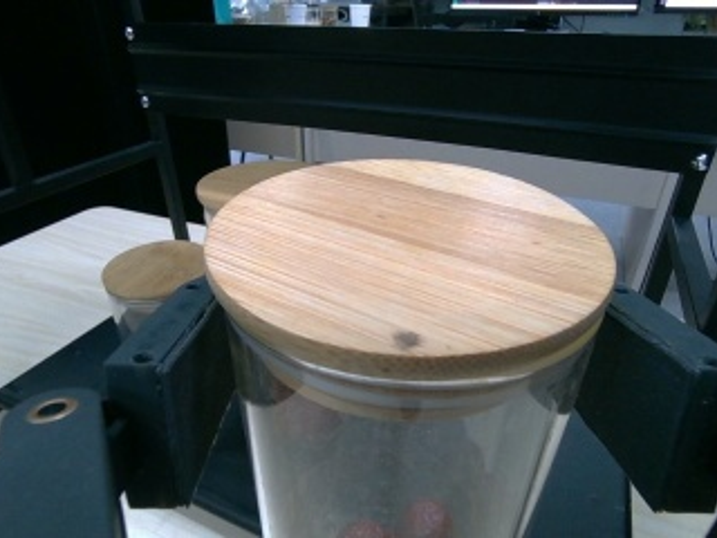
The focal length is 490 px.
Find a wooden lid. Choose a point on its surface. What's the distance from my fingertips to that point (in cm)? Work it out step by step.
Where the fingertips would meet: at (391, 297), depth ≈ 11.2 cm
Wooden lid: at (404, 270), depth ≈ 6.5 cm
Ahead = object depth - fingertip depth = 6.5 - 11.2 = -4.7 cm
Right of the fingertips ≈ -0.2 cm
Down from the fingertips ≈ -0.6 cm
Total distance = √(ahead² + right² + down²) = √((-4.7)² + (-0.2)² + (-0.6)²) = 4.7 cm
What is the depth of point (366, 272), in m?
0.07
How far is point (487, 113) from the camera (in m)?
0.29
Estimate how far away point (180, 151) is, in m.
1.50
